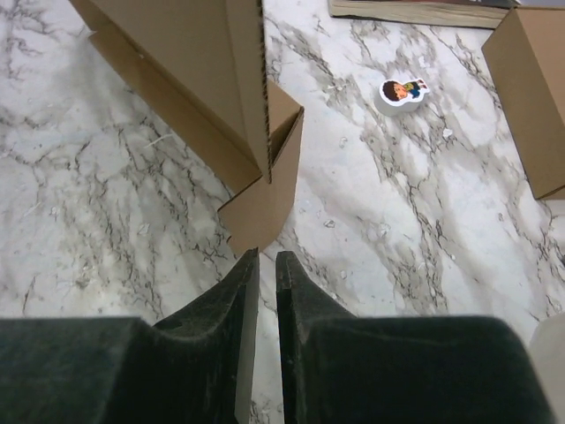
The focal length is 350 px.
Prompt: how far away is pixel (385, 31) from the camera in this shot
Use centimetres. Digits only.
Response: 36.7

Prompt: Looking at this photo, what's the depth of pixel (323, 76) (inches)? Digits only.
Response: 13.2

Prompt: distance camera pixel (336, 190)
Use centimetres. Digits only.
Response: 29.3

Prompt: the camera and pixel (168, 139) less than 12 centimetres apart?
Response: No.

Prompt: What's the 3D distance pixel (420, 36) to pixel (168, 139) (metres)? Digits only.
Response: 0.286

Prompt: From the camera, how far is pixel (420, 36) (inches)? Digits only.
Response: 14.6

